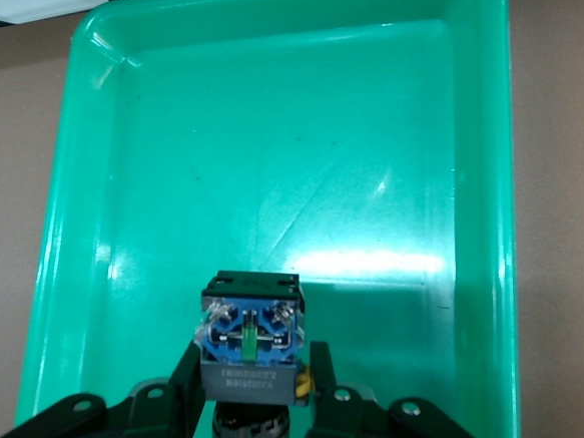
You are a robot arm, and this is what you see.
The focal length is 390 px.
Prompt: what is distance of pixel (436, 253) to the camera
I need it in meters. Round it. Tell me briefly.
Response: From where the picture was taken, pixel (436, 253) is about 0.20m away.

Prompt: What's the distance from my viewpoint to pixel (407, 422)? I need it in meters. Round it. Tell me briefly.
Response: From the lens, pixel (407, 422) is about 0.10m away.

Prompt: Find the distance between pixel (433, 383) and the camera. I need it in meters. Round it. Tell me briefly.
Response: From the lens, pixel (433, 383) is about 0.19m away.

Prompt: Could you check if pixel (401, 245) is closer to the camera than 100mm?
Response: no

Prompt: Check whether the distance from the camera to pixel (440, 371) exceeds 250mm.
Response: no

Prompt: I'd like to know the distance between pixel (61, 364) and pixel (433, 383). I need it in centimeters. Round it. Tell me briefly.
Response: Measured in 3D, the distance from pixel (61, 364) to pixel (433, 383) is 21cm.

